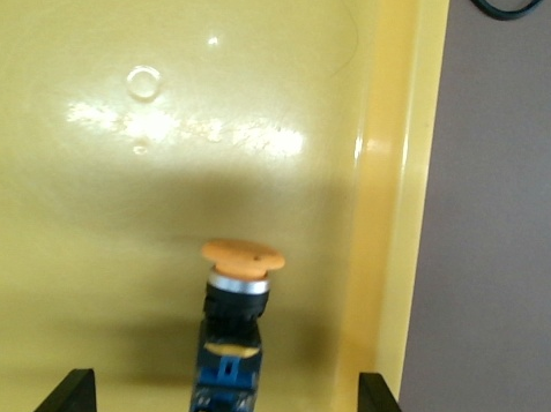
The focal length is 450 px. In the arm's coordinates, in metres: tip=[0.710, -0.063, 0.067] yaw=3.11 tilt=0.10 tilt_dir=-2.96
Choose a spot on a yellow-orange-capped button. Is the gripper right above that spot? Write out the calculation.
Yellow-orange-capped button: at (232, 330)
Where the gripper would land: (228, 353)
Gap right in the picture ≈ 0.003 m
Gap up in the picture ≈ 0.008 m
Picture right, in the arm's axes = (cos(yaw), sin(yaw)) = (cos(3.11), sin(3.11)) = (-1.000, 0.032)
Picture up, in the arm's axes = (-sin(yaw), cos(yaw)) = (-0.032, -1.000)
Move = gap right * picture right + gap up * picture up = 0.003 * (-1.000, 0.032) + 0.008 * (-0.032, -1.000) = (-0.003, -0.008) m
New position = tip + move = (0.710, -0.063) + (-0.003, -0.008) = (0.707, -0.071) m
Distance to move = sqrt((-0.003)^2 + (-0.008)^2) = 0.009 m
Lined up (within 0.02 m)? 0.009 < 0.02, so yes
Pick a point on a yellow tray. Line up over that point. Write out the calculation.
Yellow tray: at (27, 231)
Where the gripper would land: (228, 353)
Gap right in the picture ≈ -0.094 m
Gap up in the picture ≈ 0.051 m
Picture right, in the arm's axes = (cos(yaw), sin(yaw)) = (cos(3.11), sin(3.11)) = (-1.000, 0.032)
Picture up, in the arm's axes = (-sin(yaw), cos(yaw)) = (-0.032, -1.000)
Move = gap right * picture right + gap up * picture up = -0.094 * (-1.000, 0.032) + 0.051 * (-0.032, -1.000) = (0.092, -0.054) m
New position = tip + move = (0.710, -0.063) + (0.092, -0.054) = (0.802, -0.117) m
Distance to move = sqrt(0.092^2 + (-0.054)^2) = 0.107 m
Lined up before the move (within 0.02 m)? 0.107 >= 0.02, so no
